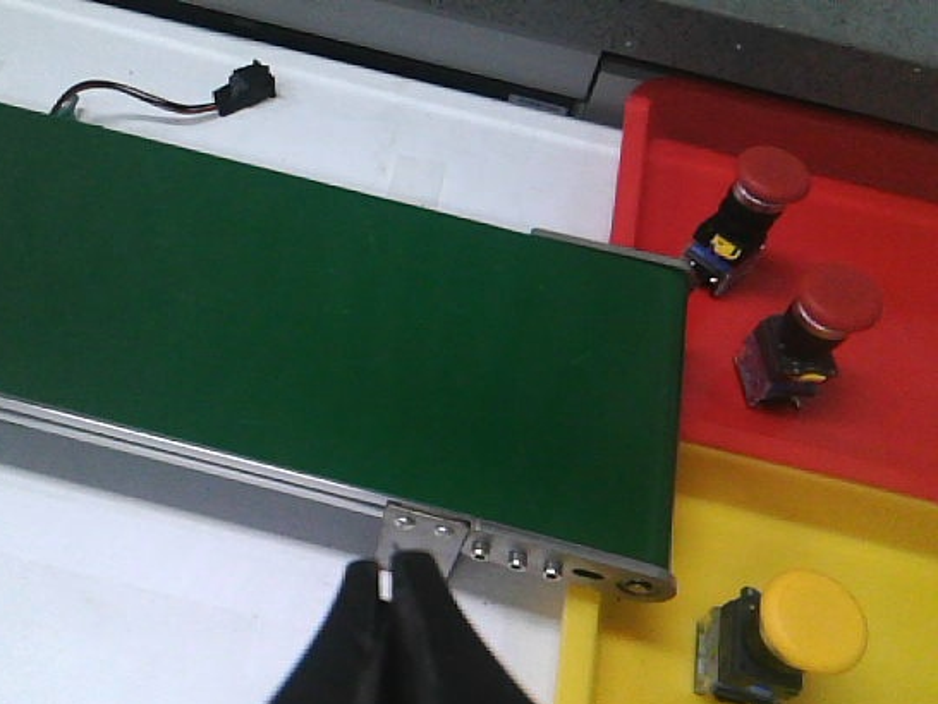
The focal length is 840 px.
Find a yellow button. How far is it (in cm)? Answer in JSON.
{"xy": [813, 622], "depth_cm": 30.6}
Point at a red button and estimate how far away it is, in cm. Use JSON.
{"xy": [772, 172], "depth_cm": 42.3}
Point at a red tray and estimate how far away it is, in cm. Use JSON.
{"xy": [866, 215], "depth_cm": 52.6}
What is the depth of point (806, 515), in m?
0.404
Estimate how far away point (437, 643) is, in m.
0.088
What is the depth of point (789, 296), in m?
0.485
